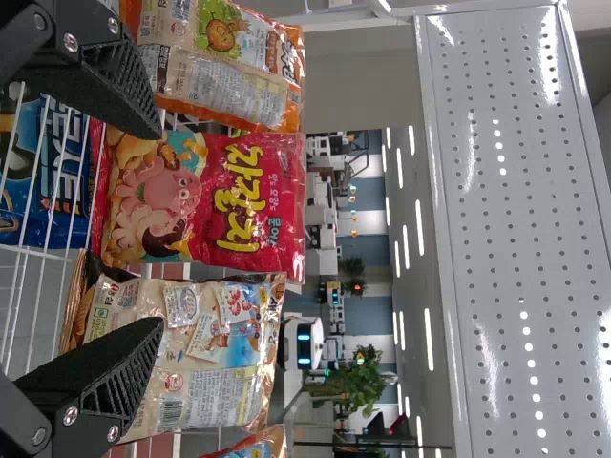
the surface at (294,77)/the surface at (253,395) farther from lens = the surface at (294,77)
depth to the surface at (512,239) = 40.3 cm
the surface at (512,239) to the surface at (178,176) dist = 35.3 cm
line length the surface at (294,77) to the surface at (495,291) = 34.4 cm
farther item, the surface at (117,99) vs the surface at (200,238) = the surface at (200,238)
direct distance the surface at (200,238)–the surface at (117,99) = 26.2 cm
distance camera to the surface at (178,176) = 36.0 cm
